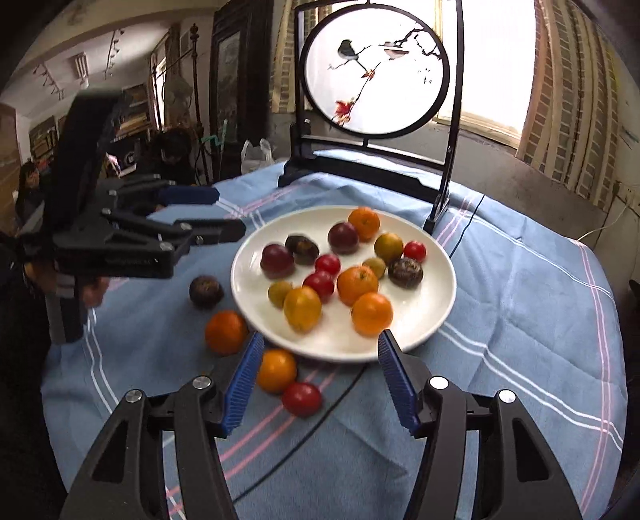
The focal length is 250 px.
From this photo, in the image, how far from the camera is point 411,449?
144mm

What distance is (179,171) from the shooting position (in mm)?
1577

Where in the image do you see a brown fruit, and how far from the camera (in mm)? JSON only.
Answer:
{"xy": [206, 291], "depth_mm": 258}

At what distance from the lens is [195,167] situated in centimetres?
205.4

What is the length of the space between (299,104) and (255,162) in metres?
0.847

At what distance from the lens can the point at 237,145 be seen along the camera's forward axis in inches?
57.24

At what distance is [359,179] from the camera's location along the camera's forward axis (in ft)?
1.578

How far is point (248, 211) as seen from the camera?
433 millimetres

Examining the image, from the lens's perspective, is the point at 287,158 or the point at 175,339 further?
the point at 287,158

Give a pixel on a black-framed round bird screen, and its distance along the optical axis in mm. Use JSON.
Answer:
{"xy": [376, 68], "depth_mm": 325}

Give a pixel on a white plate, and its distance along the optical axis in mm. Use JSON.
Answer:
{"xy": [436, 296], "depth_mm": 248}

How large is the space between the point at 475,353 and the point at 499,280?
151mm

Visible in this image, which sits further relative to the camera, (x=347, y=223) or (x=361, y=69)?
(x=361, y=69)

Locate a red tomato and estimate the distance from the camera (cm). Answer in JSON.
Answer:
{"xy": [302, 398], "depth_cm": 16.6}

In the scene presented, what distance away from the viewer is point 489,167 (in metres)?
0.797

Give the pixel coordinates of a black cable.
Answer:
(305, 437)

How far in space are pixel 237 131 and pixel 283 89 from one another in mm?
568

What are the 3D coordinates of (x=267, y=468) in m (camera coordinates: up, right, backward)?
(-0.147, -0.041, -0.138)

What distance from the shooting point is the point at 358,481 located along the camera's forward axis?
0.130 meters

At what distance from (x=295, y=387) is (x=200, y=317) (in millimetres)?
143

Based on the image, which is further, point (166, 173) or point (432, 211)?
point (166, 173)

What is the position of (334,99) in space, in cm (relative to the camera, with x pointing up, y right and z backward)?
(34.6, 2.6, -40.4)
